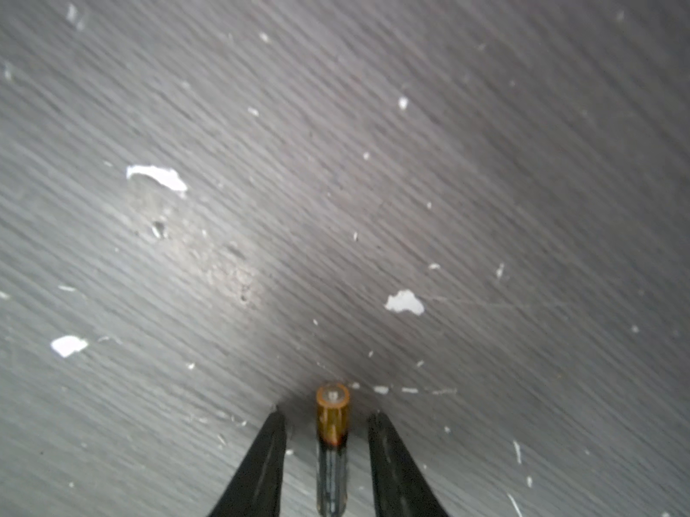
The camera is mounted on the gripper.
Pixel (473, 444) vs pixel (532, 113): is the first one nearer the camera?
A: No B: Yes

A: No

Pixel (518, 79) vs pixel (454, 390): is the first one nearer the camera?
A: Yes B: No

A: Yes

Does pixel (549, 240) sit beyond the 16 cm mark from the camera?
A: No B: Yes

A: No

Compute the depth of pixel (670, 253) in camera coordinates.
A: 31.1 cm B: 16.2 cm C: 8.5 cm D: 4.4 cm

C: 8.5 cm

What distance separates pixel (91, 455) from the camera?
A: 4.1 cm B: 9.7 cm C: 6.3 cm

B: 9.7 cm

